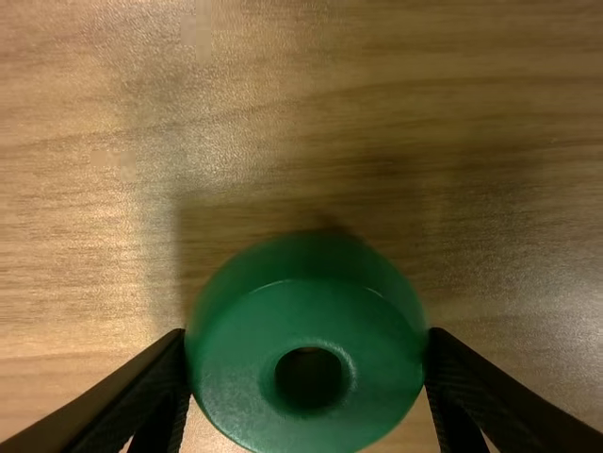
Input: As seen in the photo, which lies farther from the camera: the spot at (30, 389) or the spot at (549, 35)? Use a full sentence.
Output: Ranking the spot at (30, 389) and the spot at (549, 35) by depth, the farther comes out as the spot at (30, 389).
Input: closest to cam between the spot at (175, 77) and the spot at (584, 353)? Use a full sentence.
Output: When the spot at (175, 77) and the spot at (584, 353) are compared by distance to the camera, the closer is the spot at (175, 77).
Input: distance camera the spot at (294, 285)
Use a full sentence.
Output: Judging by eye, the spot at (294, 285) is 70 millimetres from the camera.
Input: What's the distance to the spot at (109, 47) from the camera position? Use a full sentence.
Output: The picture puts the spot at (109, 47) at a depth of 74 millimetres.
